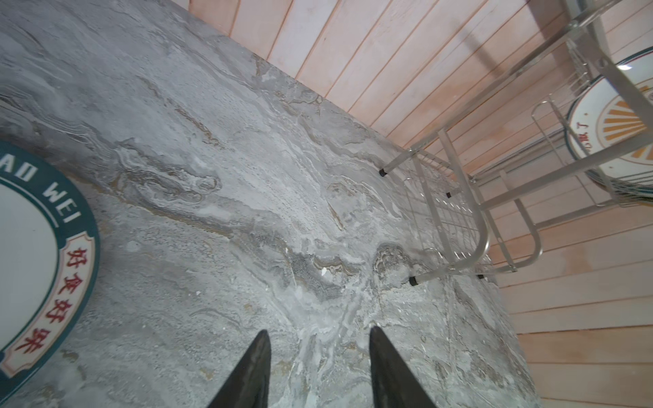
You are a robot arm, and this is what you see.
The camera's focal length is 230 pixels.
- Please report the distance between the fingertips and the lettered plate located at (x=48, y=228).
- About 229 millimetres from the lettered plate located at (x=48, y=228).
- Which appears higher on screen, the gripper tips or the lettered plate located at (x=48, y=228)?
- The lettered plate located at (x=48, y=228) is higher in the shot.
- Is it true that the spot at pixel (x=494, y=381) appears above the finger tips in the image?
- No.
